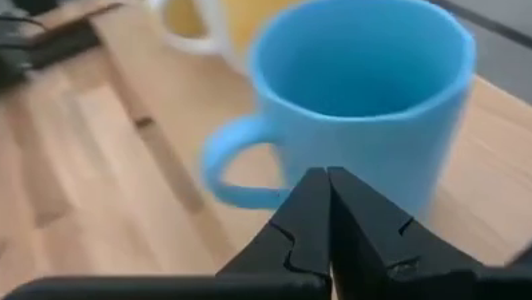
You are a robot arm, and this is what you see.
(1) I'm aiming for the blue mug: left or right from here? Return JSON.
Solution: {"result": "right"}
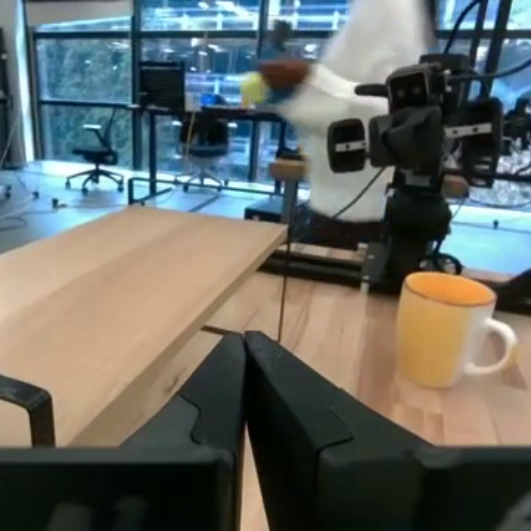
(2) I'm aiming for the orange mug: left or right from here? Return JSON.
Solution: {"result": "right"}
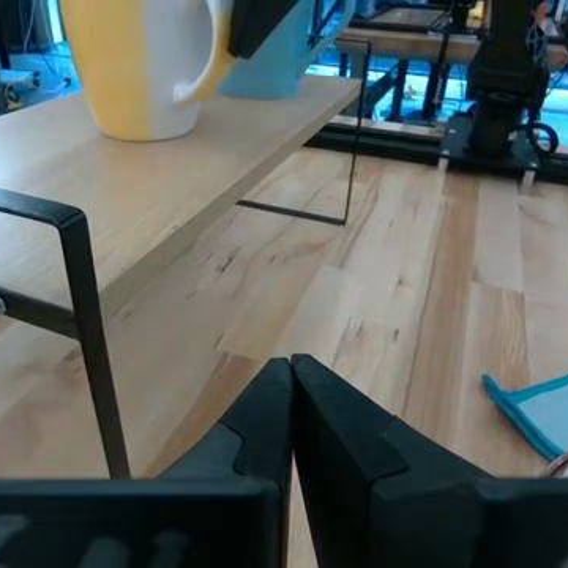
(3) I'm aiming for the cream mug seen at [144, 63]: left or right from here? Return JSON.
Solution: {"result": "left"}
